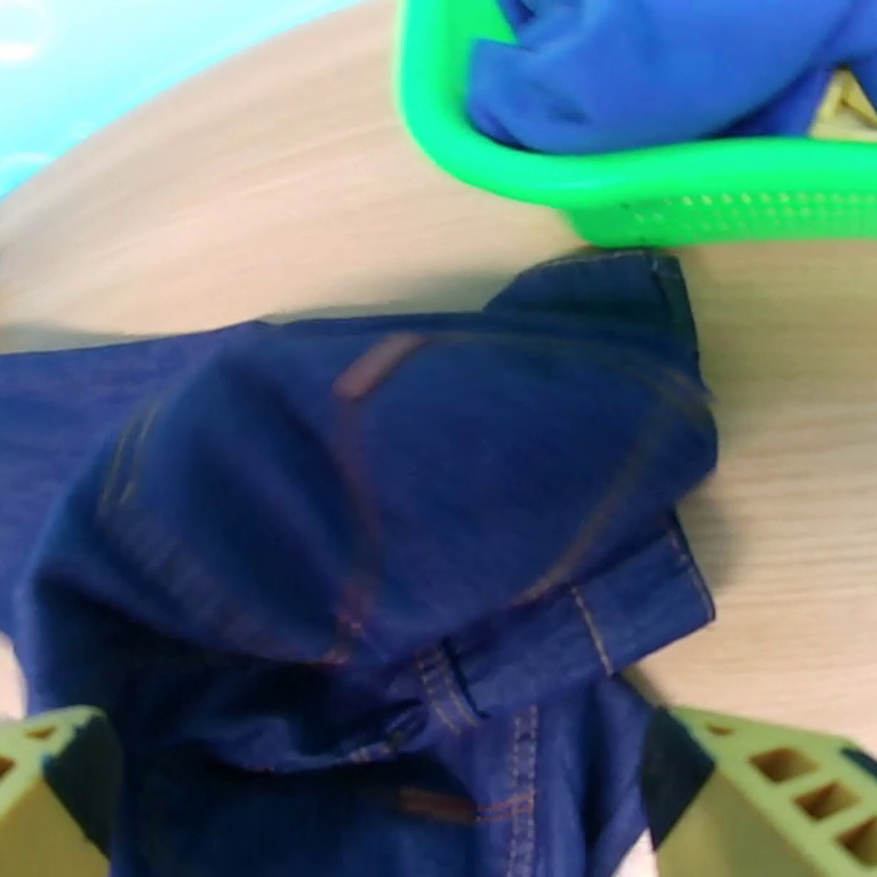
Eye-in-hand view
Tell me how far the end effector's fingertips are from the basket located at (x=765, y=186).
16.1 centimetres
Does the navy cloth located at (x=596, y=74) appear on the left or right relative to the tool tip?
right
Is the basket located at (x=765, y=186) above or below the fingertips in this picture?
above
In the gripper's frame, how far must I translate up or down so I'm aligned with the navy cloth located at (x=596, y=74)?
up 11.5 centimetres
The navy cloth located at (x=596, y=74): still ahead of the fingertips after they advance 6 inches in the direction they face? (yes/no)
no
